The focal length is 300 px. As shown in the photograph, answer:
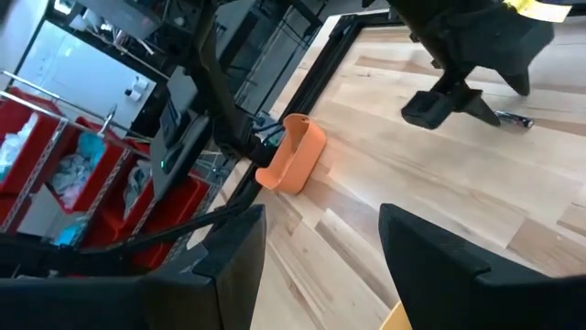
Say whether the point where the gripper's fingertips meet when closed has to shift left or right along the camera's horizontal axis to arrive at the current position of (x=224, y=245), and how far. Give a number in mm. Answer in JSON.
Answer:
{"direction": "left", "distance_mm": 29}

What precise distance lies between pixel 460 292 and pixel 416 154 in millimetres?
391

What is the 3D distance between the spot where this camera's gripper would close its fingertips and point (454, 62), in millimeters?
275

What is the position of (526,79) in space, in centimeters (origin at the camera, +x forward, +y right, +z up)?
(33.1, 25.6, 9.7)

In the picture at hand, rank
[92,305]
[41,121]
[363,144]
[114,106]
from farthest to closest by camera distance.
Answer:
1. [114,106]
2. [41,121]
3. [363,144]
4. [92,305]

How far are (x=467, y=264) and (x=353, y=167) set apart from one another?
0.447 meters

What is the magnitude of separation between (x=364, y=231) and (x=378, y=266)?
0.184 feet

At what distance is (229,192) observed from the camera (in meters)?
0.801

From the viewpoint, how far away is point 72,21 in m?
2.496

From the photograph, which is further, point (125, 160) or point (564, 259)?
point (125, 160)

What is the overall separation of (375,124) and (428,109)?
0.198 m

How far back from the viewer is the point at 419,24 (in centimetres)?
28.6

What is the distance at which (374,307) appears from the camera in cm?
37.6

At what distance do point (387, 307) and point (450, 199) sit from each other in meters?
0.154

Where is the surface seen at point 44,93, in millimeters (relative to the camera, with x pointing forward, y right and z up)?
(2119, -1836, 518)

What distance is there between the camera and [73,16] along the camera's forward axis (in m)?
2.490

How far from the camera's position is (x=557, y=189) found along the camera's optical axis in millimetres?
290

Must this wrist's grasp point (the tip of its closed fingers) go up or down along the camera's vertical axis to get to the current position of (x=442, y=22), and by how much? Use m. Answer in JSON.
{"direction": "up", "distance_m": 0.154}

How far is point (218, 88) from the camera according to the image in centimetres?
46.5

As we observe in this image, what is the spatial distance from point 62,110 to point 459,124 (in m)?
2.464

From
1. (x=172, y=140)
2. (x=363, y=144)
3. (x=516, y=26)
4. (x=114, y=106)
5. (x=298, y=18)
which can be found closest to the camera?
(x=516, y=26)

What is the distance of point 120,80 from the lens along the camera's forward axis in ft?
8.530

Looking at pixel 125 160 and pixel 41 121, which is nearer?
pixel 41 121

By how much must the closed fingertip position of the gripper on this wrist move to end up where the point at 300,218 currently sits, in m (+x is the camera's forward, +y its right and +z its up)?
(0.441, -0.007, -0.079)

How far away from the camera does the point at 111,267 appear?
59.8 centimetres

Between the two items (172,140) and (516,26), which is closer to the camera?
(516,26)

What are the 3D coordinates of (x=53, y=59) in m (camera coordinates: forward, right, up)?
(2.362, -1.973, 0.857)
